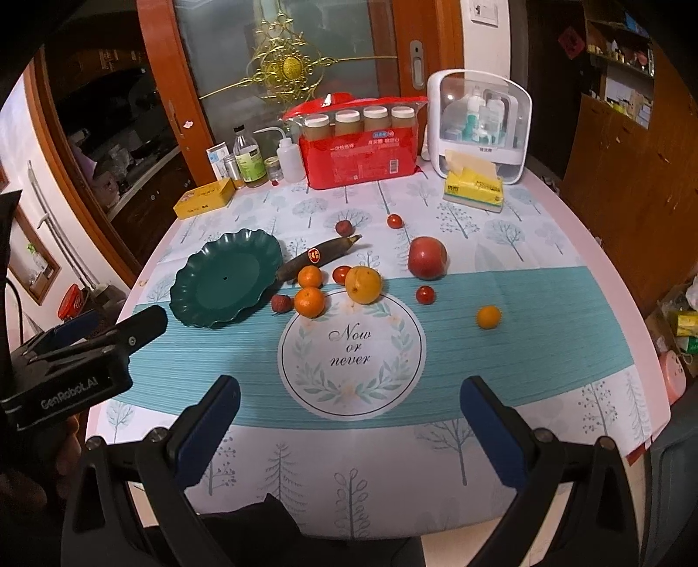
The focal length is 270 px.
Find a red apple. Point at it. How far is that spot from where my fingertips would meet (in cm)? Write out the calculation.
Where the fingertips would meet: pixel (352, 373), depth ≈ 12.9 cm
Red apple: pixel (427, 258), depth ≈ 37.4 cm
Ahead = object depth - fingertip depth = 37.4 - 12.9 = 24.5 cm
Right of the fingertips ≈ 11.1 cm
Down from the fingertips ≈ -9.7 cm
Distance = √(ahead² + right² + down²) = √(24.5² + 11.1² + (-9.7)²) = 28.6 cm
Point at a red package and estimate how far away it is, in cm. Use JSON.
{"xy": [376, 154], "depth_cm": 56.7}
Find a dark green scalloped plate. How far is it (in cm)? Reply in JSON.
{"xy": [221, 280], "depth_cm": 46.6}
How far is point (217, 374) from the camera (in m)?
0.352
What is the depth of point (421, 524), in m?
0.207
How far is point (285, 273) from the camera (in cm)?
41.4
